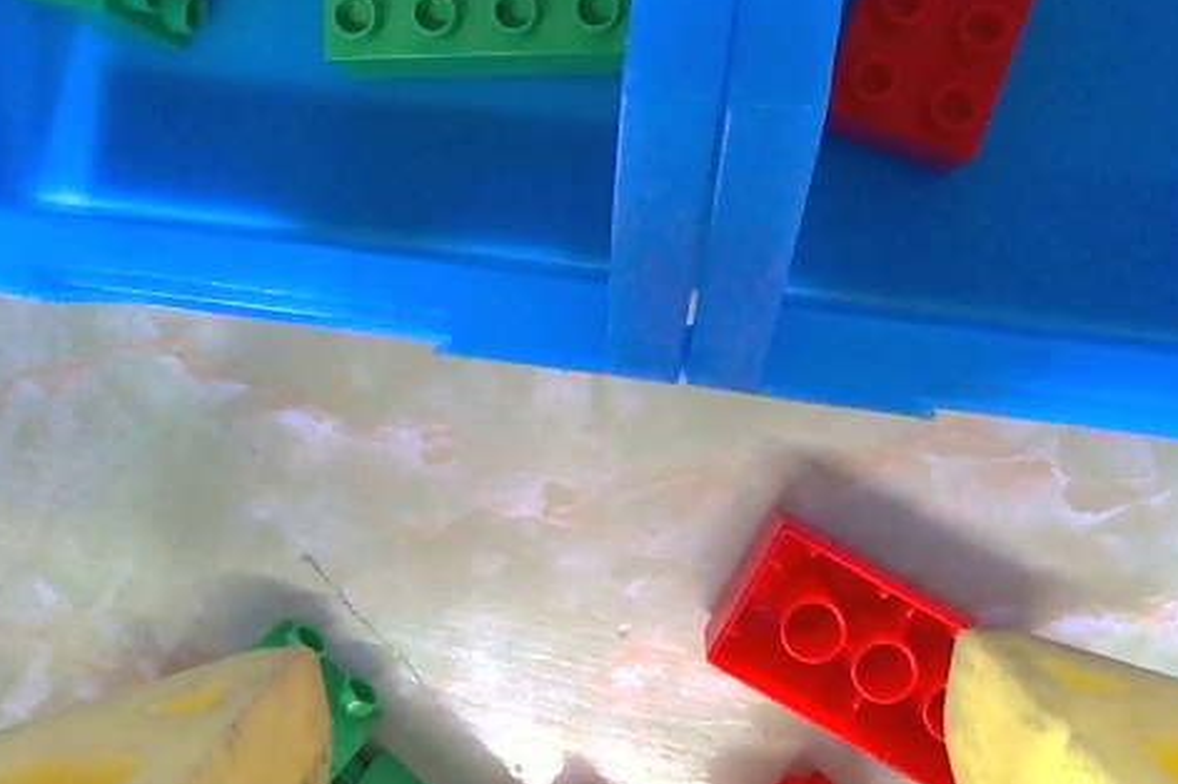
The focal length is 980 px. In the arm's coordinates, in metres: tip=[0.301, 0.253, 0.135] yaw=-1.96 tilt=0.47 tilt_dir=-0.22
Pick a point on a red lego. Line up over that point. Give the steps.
Red lego: pixel (837, 650)
Going straight down, the gripper lands at: (682, 485)
Gap right in the picture ≈ 0.031 m
Gap up in the picture ≈ -0.030 m
Picture right, in the arm's axes = (cos(yaw), sin(yaw)) = (cos(-1.96), sin(-1.96)) = (-0.379, -0.925)
Picture up, in the arm's axes = (-sin(yaw), cos(yaw)) = (0.925, -0.379)
Move = gap right × picture right + gap up × picture up = 0.031 × (-0.379, -0.925) + (-0.030) × (0.925, -0.379) = (-0.039, -0.017) m
Target = tip + move = (0.301, 0.253) + (-0.039, -0.017) = (0.262, 0.236) m
Distance to move = √((-0.039)² + (-0.017)²) = 0.043 m
Lined up before the move (within 0.02 m)? 0.043 ≥ 0.02, so no
